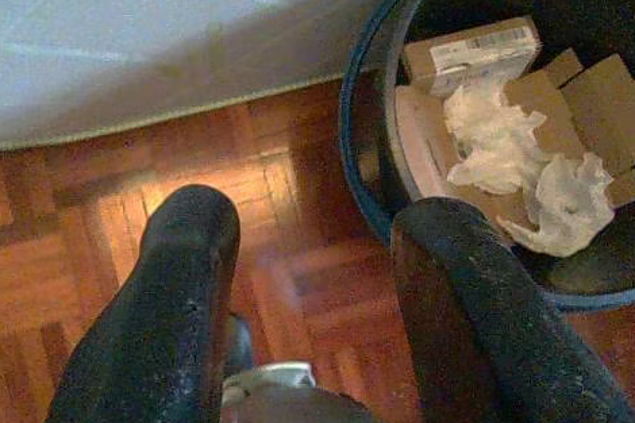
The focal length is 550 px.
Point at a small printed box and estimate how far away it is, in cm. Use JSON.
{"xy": [470, 52], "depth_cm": 50.1}
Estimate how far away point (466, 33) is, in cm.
50.4
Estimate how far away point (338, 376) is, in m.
0.63
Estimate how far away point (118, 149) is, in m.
0.62
